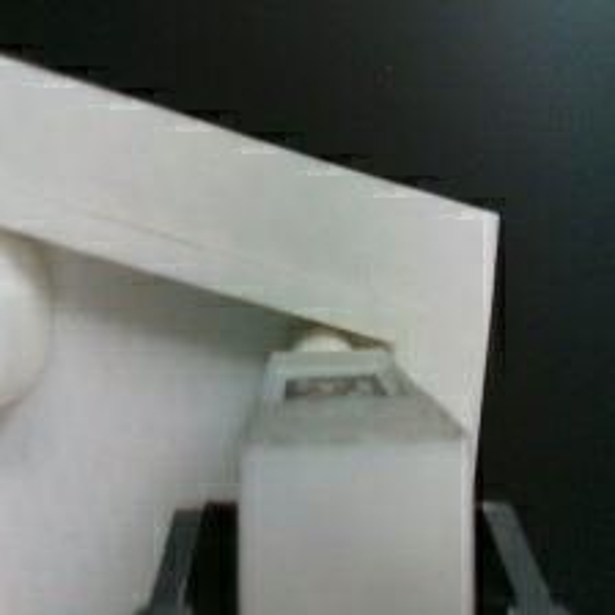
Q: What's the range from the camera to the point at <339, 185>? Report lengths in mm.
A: 128 mm.
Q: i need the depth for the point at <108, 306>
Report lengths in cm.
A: 15.5 cm.
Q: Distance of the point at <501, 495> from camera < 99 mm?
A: No.
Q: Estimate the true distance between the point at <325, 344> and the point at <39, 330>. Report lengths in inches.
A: 3.9 in.
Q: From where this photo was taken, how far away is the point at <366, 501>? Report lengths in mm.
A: 66 mm.
